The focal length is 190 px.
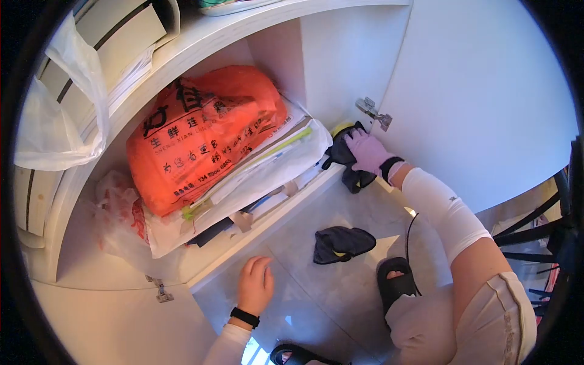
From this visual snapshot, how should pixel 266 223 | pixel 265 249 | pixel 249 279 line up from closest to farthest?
pixel 249 279 → pixel 266 223 → pixel 265 249

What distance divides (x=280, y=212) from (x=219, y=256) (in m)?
0.218

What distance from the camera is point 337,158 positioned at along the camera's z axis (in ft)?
1.639

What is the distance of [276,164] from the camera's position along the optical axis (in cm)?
40.1

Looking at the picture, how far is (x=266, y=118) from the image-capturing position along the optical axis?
311 millimetres

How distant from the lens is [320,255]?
0.515 m

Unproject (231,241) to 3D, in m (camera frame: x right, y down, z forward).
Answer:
(-0.182, 0.157, 0.465)

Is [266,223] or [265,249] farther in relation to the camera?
[265,249]

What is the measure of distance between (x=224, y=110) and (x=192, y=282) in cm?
49.6

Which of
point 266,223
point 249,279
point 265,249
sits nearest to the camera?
point 249,279

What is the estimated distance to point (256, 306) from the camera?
331 mm

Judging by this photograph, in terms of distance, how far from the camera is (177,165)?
0.248 metres

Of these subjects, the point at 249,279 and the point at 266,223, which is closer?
the point at 249,279

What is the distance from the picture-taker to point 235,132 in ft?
0.905

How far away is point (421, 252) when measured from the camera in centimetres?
48.9

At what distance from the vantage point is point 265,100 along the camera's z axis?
0.298 metres

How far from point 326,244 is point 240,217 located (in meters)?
0.266

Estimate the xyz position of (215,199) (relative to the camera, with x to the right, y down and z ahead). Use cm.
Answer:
(-17.2, 3.2, 36.2)

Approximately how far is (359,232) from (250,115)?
441 millimetres

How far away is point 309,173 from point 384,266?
14.60 inches

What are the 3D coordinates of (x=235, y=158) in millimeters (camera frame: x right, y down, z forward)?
(-110, -43, 311)

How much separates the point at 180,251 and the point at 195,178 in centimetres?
31.3

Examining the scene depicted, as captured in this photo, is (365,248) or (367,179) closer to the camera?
(365,248)
